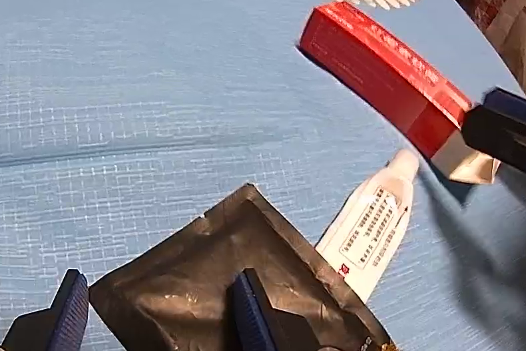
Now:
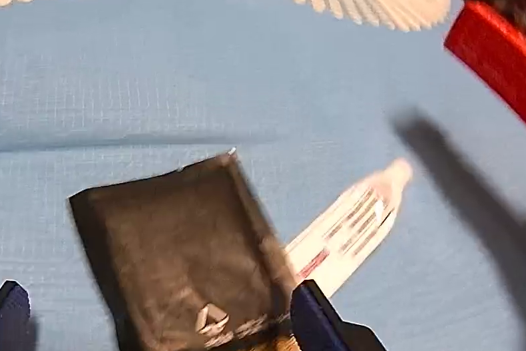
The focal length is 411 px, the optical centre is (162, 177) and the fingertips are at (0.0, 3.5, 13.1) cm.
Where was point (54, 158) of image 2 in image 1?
[22, 176]
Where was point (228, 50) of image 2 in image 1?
[208, 32]
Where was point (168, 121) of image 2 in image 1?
[154, 122]
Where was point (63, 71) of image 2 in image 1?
[22, 67]
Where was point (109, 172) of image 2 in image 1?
[93, 189]
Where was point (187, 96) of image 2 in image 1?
[170, 92]
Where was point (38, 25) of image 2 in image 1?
out of view
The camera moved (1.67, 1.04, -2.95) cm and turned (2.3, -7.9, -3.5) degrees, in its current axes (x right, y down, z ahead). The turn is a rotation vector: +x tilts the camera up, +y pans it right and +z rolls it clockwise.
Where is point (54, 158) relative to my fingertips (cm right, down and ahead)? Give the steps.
Match in image 1: (22, 176)
Lens distortion: small
With the camera's turn undone = (22, 176) rotated by (-2.3, 7.9, 3.5) degrees = (83, 186)
Shift in x = 83 - 54 = 29 px
Pixels from centre = 83 - 162 = -79 px
Depth = (focal length · move right - pixels from centre · move ahead) / shift = (411 · 1.67 - (-79) · (-2.95)) / 29 = (686.37 - 233.05) / 29 = 453.32 / 29 = 15.6 cm
Right of the camera = (x - centre x) · depth / focal length = (54 - 162) · 15.6 / 411 = -4.1 cm
Down from the camera = (y - centre y) · depth / focal length = (158 - 177) · 15.6 / 411 = -0.7 cm
Offset = (right, down, depth) - fingertips = (-4.1, -0.7, 15.6) - (0.0, 3.5, 13.1) = (-4.1, -4.2, 2.5) cm
Between the fingers? no
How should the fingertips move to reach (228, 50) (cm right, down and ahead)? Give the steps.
Match in image 1: (208, 32)
Lens distortion: small
With the camera's turn undone = (208, 32) rotated by (-2.3, 7.9, 3.5) degrees = (274, 52)
Shift in x = 274 - 228 = 46 px
Pixels from centre = 274 - 162 = 112 px
Depth = (focal length · move right - pixels from centre · move ahead) / shift = (411 · 1.67 - 112 · (-2.95)) / 46 = (686.37 - (-330.4)) / 46 = 1016.77 / 46 = 22.1 cm
Right of the camera ≈ 3.7 cm
Down from the camera ≈ -7.2 cm
Offset = (right, down, depth) - fingertips = (3.7, -7.2, 22.1) - (0.0, 3.5, 13.1) = (3.7, -10.7, 9.0) cm
Between the fingers? no
